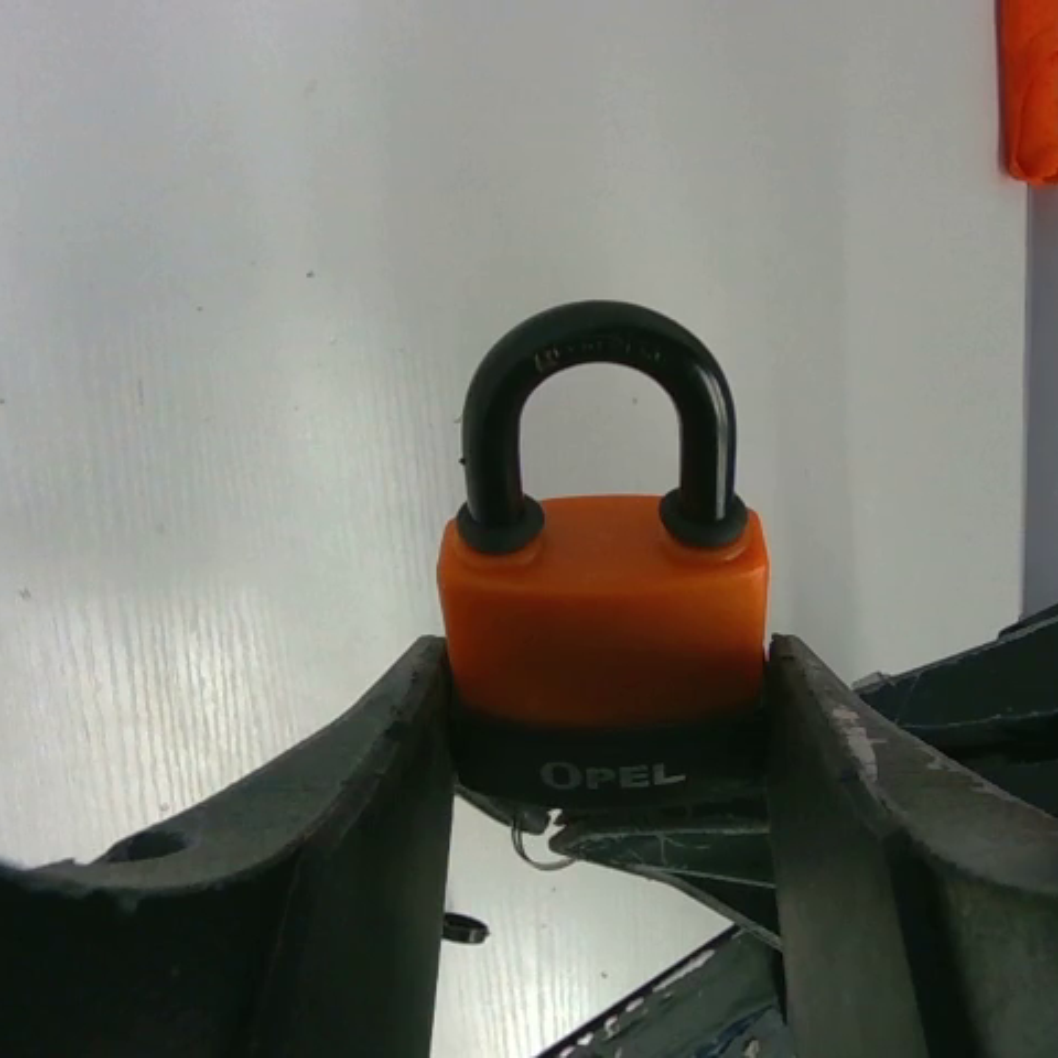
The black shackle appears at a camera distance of 10cm.
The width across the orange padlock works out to 4cm.
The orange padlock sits 11cm from the camera.
